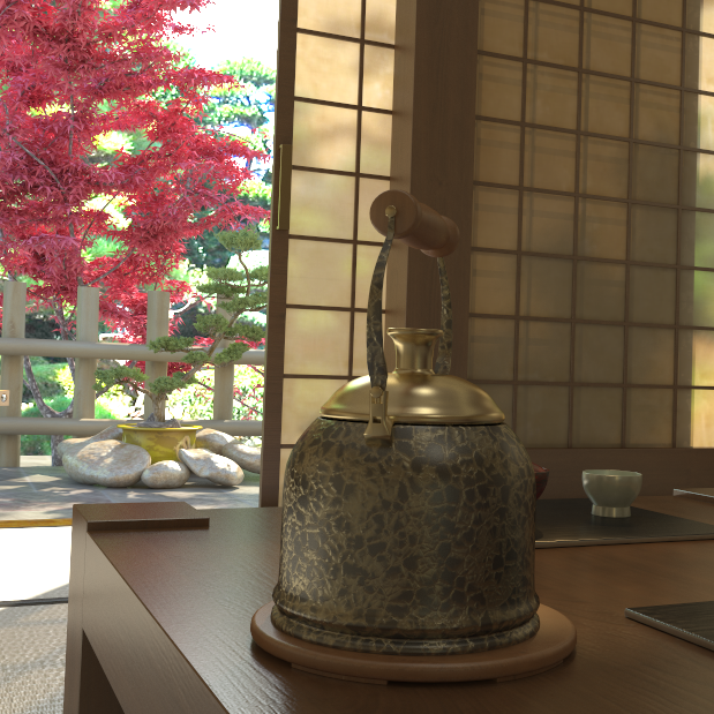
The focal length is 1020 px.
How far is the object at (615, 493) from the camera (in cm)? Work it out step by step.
Edges: (582, 484), (641, 484)
True span ≈ 7.3 cm
Span in pixels = 641 - 582 = 59 px
Distance from the camera = focal length × true span / span in pixels = 1020 × 7.3 / 59 = 126.2 cm
